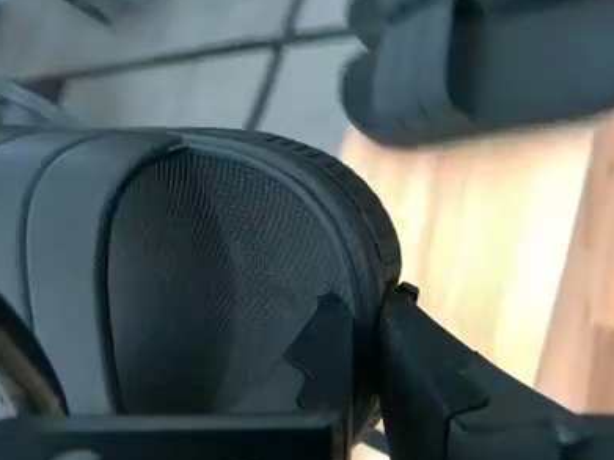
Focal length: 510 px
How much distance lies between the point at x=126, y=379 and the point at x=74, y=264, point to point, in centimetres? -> It comes to 3.2 centimetres.
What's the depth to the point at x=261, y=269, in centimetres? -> About 11.5 centimetres from the camera.
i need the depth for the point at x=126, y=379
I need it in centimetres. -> Roughly 13.2 centimetres.
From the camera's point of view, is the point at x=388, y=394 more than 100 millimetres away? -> nope
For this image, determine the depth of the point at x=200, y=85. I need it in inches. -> I'd say 101.7 inches.
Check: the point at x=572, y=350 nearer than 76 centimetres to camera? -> yep
